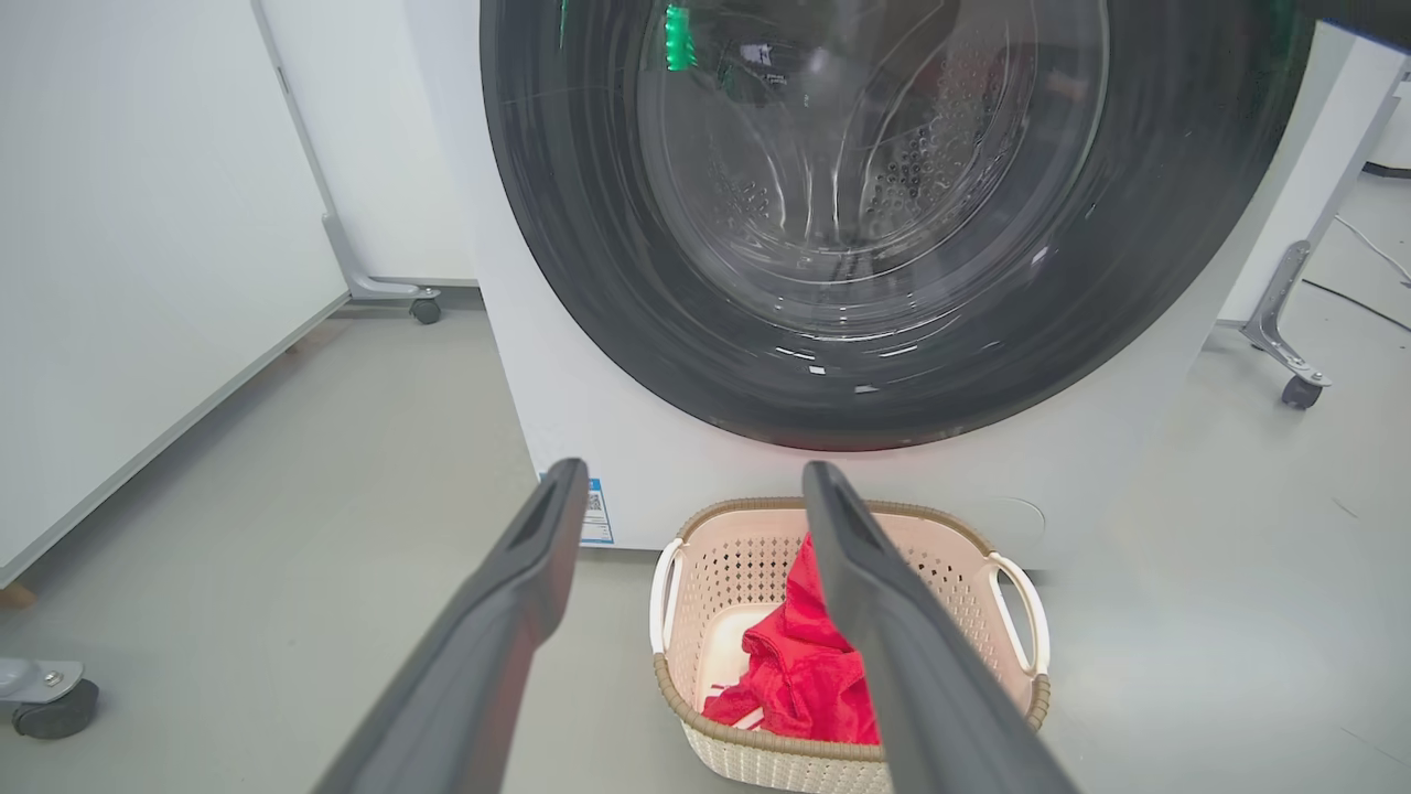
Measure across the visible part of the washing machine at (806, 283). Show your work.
True size ≈ 56.6 cm
Edges: (480, 283), (1231, 283)
Size in pixels = 1231 - 480 = 751 px
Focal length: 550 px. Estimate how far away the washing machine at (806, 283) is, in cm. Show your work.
Depth = focal length × true size / size in pixels = 550 × 56.6 / 751 = 41.5 cm
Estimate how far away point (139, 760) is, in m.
0.455
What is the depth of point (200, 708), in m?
0.497
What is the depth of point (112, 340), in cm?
64.8
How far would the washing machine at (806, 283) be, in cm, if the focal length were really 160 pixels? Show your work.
Depth = focal length × true size / size in pixels = 160 × 56.6 / 751 = 12.1 cm
